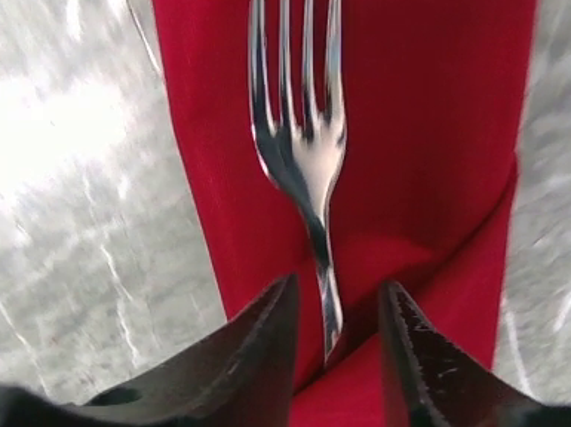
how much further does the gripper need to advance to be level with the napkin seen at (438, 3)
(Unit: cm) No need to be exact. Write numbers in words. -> Five centimetres
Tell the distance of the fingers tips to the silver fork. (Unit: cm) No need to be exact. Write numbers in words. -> Four centimetres
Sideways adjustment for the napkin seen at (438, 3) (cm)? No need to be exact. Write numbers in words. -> Right: two centimetres
